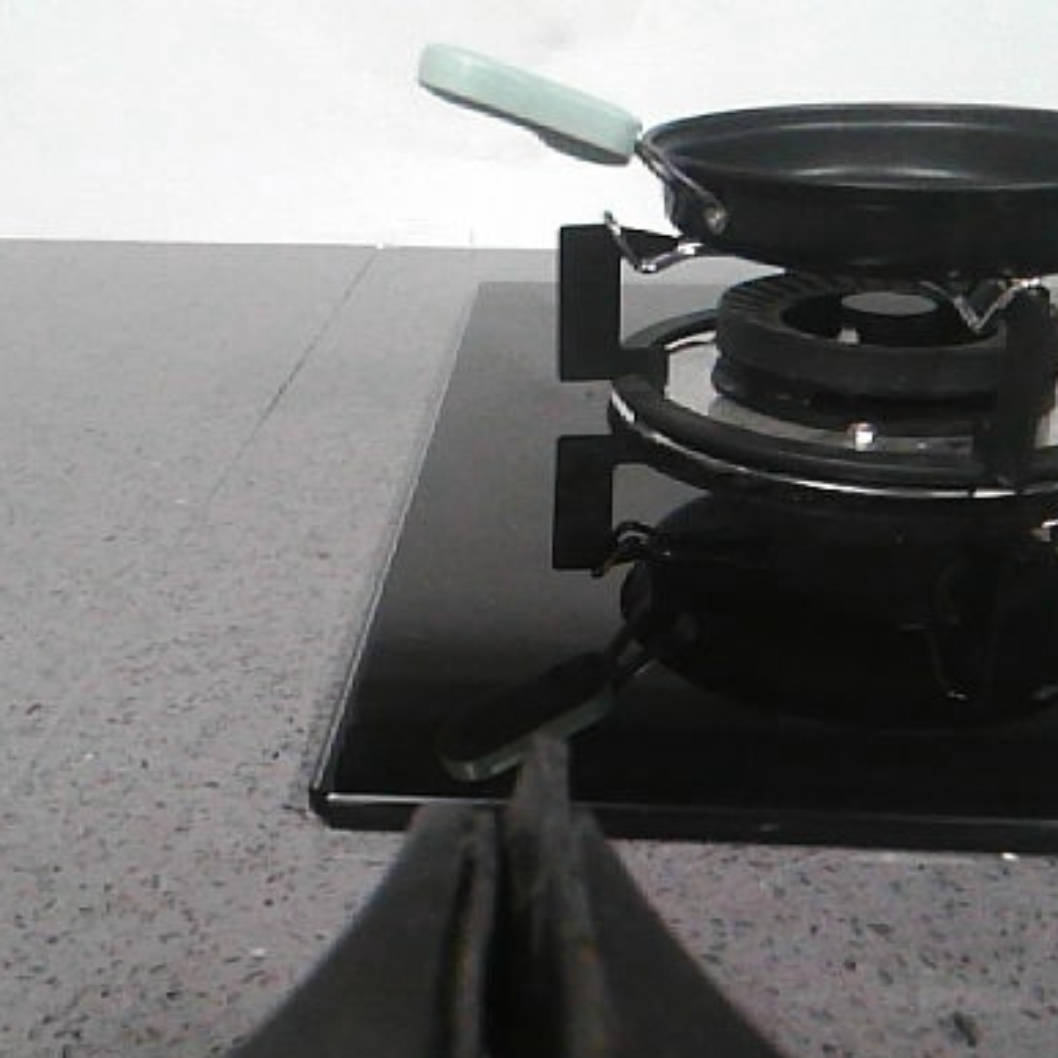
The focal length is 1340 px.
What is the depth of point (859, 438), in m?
0.394
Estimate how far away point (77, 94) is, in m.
0.682
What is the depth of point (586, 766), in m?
0.261
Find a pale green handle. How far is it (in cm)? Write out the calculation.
Pixel: (523, 102)
Opposite edges: (418, 61), (634, 147)
Apparent span = √((634 − 418)² + (147 − 61)²) = 232 px
Physical span ≈ 6.4 cm
Distance = focal length × physical span / apparent span = 1340 × 6.4 / 232 = 37.0 cm
